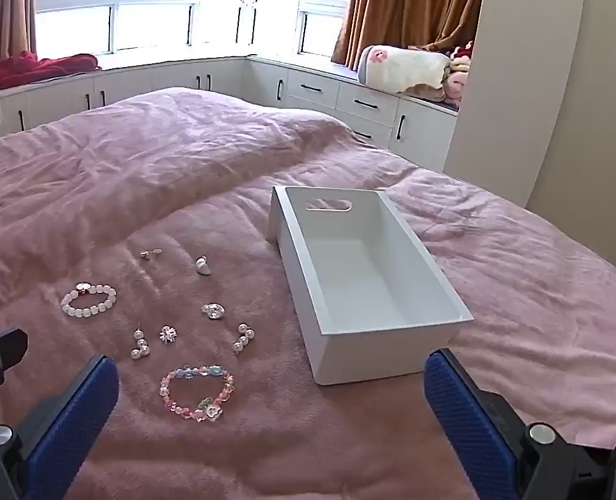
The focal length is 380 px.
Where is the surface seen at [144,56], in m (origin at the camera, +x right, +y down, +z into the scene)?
(-0.946, -1.159, 1.883)

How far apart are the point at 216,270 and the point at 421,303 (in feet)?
0.945

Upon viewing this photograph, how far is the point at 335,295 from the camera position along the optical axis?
546 mm

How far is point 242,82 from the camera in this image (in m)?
2.296

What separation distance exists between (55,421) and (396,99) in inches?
77.19

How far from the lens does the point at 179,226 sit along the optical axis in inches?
22.83

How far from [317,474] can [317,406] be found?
3.22 inches

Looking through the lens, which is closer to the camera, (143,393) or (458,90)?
(143,393)

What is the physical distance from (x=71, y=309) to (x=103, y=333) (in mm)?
59

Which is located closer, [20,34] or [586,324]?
[586,324]

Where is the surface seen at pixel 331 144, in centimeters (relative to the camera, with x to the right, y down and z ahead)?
(6.5, -28.3, 98.7)

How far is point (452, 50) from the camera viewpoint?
1800 mm

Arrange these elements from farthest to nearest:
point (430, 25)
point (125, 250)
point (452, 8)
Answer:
point (430, 25), point (452, 8), point (125, 250)

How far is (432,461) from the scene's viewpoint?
34.1 centimetres

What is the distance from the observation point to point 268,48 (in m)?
2.651

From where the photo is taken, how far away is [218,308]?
47.1 cm

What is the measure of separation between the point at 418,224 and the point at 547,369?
392 mm

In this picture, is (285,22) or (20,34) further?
(285,22)

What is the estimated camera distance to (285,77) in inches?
83.27

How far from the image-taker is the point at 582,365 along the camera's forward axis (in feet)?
1.498

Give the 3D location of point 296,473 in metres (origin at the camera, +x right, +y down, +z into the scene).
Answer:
(-0.006, 0.221, 0.328)

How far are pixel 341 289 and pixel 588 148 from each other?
1236 millimetres

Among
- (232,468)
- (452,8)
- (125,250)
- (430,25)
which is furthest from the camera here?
(430,25)
